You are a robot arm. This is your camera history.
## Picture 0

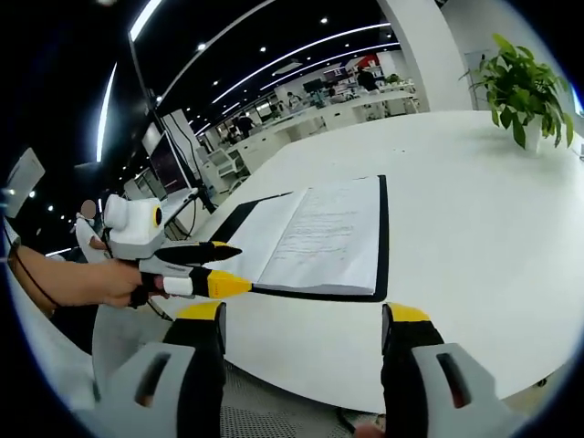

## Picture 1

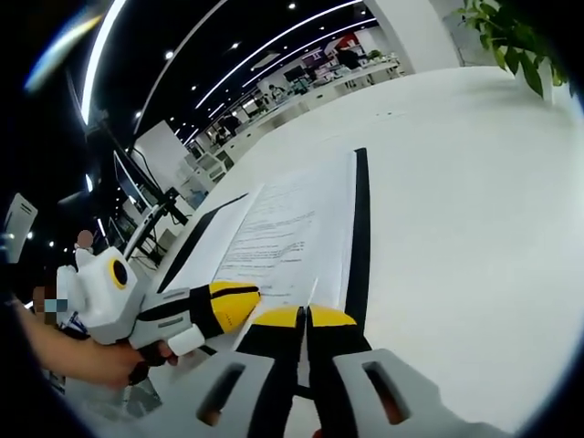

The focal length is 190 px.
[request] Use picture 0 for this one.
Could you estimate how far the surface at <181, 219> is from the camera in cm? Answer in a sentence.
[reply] The distance between the camera and the surface at <181, 219> comes out to 180.7 centimeters.
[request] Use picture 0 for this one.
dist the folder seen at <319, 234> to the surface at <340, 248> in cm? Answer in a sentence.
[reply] The direct distance between the folder seen at <319, 234> and the surface at <340, 248> works out to 6.1 centimeters.
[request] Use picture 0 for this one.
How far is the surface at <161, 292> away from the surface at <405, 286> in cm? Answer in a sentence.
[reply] distance from the surface at <161, 292> to the surface at <405, 286> is roughly 29.8 centimeters
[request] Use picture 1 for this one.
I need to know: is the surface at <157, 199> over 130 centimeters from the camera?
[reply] No.
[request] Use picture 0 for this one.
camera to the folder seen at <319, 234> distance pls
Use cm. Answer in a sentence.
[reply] From the lens, the folder seen at <319, 234> is about 33.9 centimeters away.
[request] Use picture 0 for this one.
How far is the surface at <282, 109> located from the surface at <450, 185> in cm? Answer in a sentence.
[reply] The vector from the surface at <282, 109> to the surface at <450, 185> has a length of 618.0 centimeters.
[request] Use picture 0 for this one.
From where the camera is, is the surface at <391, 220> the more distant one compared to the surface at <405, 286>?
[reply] Yes.
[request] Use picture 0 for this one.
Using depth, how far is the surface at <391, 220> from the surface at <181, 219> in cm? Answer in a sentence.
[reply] The estimated distance from the surface at <181, 219> to the surface at <391, 220> is 208.0 centimeters.
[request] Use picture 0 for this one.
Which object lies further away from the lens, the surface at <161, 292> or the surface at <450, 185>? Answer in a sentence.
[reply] Looking at the surface at <161, 292> and the surface at <450, 185>, the one further back is the surface at <450, 185>.
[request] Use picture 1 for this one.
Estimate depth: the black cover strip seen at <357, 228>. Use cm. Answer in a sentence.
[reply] Along the camera's viewing axis, the black cover strip seen at <357, 228> is 17.7 centimeters out.
